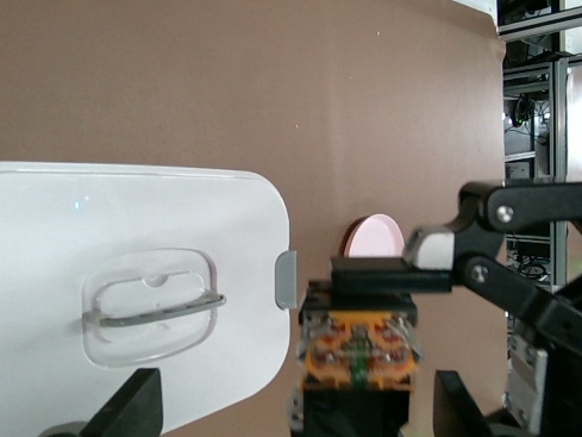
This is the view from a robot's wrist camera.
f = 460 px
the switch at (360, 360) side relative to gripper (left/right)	right
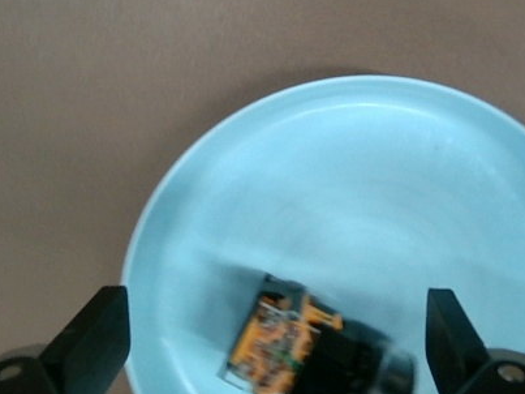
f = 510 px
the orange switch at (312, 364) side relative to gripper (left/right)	right
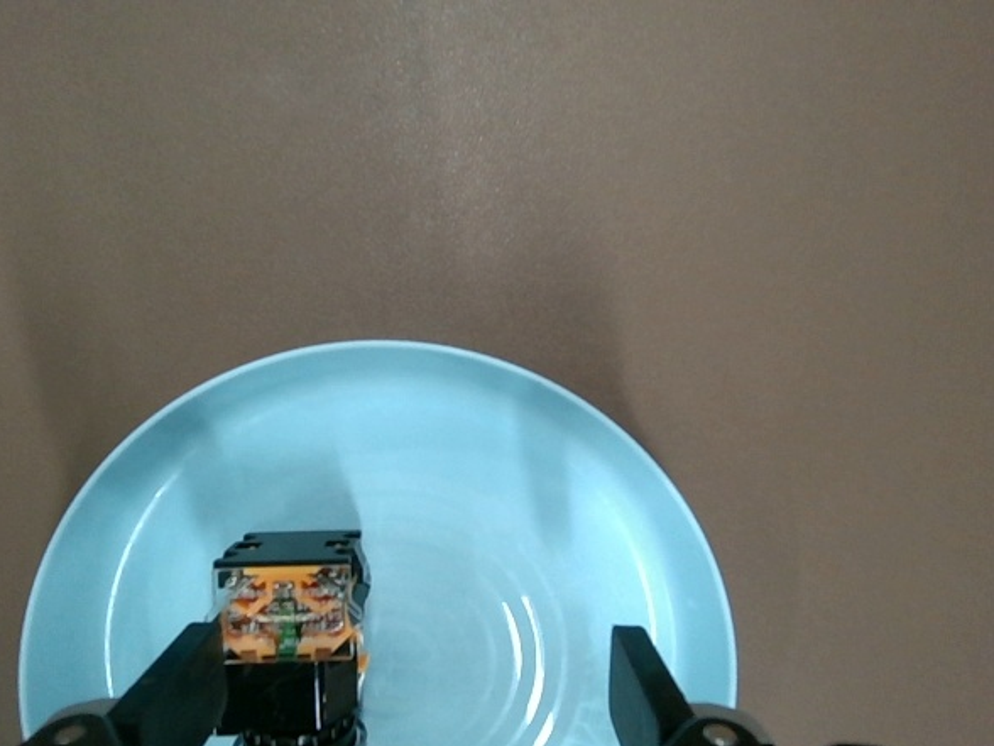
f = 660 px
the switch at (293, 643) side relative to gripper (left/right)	left
